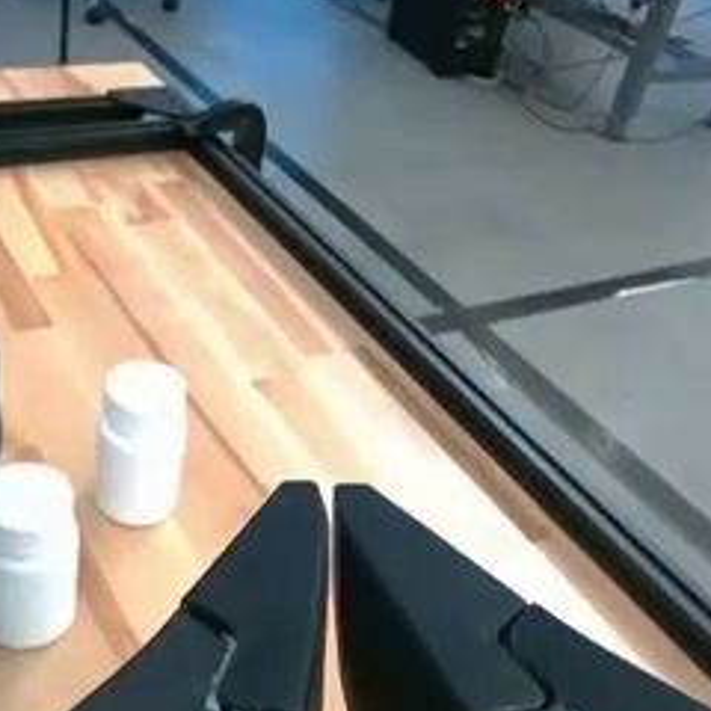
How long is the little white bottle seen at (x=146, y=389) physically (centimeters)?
around 7.9 centimeters
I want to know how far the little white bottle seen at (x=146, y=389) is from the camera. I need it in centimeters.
around 42.7 centimeters
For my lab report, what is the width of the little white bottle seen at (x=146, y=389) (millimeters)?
around 39 millimeters
